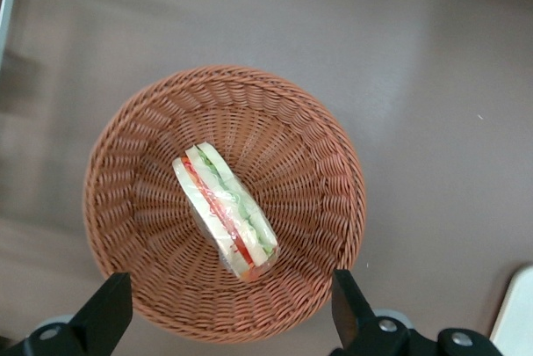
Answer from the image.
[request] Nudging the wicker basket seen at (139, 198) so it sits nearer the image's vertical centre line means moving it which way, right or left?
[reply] right
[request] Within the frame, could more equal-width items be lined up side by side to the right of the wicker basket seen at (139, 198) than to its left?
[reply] yes
